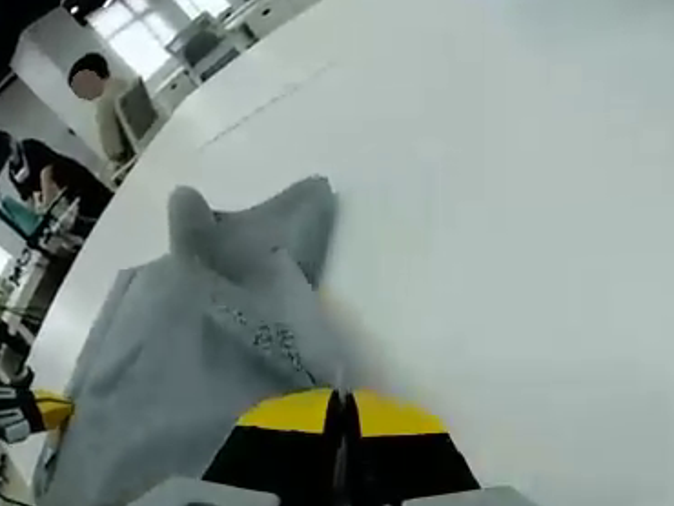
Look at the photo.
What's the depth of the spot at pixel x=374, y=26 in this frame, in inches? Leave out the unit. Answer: 18.5
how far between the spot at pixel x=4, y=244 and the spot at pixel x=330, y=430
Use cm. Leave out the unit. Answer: 390.5
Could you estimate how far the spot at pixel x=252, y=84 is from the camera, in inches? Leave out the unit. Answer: 26.8
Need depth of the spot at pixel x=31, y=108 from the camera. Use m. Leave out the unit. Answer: 2.980
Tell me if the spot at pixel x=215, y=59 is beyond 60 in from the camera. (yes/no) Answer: yes
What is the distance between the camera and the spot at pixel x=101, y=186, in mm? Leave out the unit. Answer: 2077
